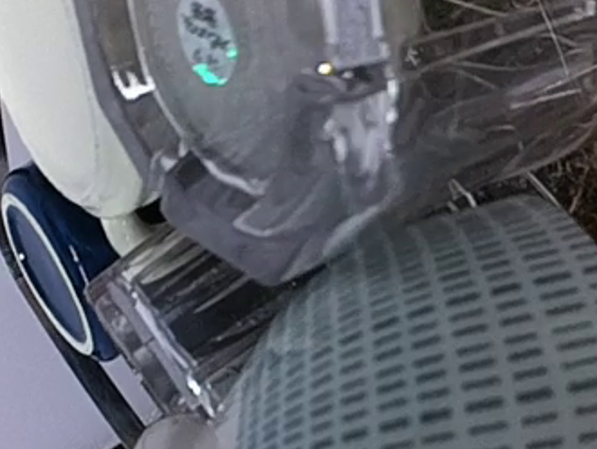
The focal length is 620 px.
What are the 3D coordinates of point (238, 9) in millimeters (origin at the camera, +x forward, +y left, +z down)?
(65, 7, -24)

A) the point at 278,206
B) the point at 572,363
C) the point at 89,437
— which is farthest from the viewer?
the point at 89,437

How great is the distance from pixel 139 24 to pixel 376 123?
0.04 meters

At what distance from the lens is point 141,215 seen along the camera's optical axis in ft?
0.53

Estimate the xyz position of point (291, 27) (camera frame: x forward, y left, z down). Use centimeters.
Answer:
(6.0, 0.1, -2.0)

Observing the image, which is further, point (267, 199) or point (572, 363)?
point (267, 199)

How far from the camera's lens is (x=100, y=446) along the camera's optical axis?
0.59 meters

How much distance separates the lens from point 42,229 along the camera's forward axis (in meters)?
0.20

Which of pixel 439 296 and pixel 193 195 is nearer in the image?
pixel 439 296

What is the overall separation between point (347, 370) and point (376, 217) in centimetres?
1.7

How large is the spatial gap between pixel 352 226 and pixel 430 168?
1.1 cm

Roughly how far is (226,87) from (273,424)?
0.04 metres

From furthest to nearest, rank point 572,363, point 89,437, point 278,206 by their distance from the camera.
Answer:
1. point 89,437
2. point 278,206
3. point 572,363

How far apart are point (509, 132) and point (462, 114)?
0.034ft

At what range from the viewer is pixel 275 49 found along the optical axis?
0.206 ft

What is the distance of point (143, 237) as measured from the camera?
0.538 feet

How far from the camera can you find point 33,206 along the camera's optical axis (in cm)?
19.9

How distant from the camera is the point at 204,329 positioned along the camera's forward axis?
0.14 meters

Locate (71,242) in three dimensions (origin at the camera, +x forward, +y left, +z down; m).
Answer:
(0.194, 0.075, 0.005)

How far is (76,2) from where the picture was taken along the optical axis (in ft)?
0.30

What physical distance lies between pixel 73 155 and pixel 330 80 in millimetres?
99

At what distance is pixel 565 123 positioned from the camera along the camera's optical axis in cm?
7.7
